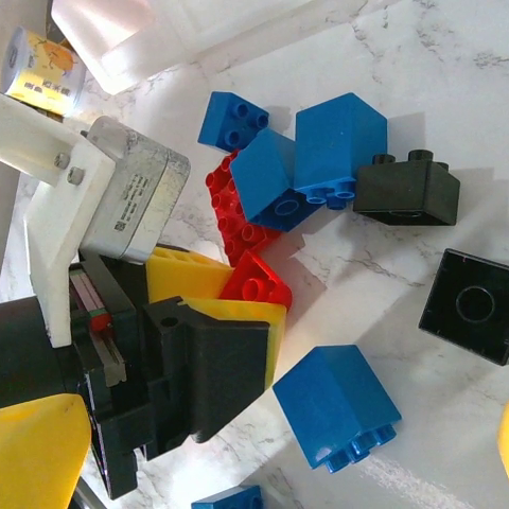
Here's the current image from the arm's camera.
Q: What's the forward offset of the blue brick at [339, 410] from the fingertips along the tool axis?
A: 53 millimeters.
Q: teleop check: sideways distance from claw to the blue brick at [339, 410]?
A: 18 millimeters to the right.
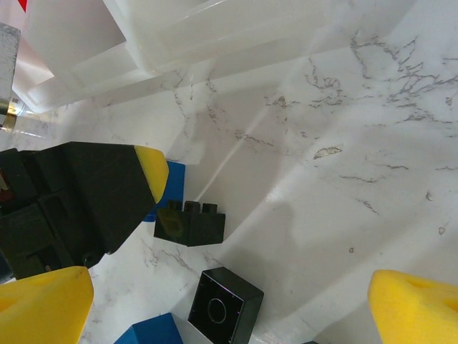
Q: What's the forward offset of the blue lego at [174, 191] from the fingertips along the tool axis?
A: 100 millimeters.
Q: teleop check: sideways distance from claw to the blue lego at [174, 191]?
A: 39 millimeters to the left.
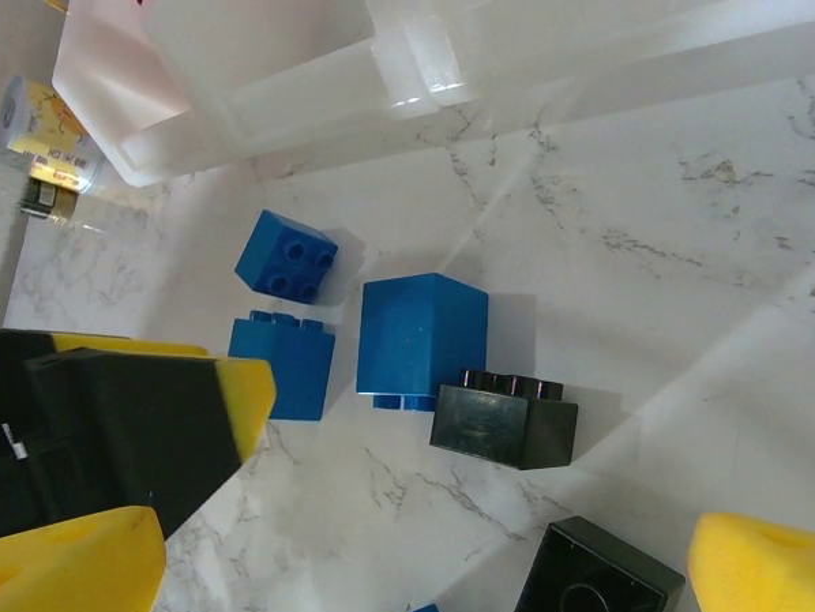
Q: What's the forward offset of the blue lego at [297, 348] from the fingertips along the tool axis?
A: 129 millimeters.
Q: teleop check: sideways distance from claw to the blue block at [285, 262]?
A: 61 millimeters to the left.
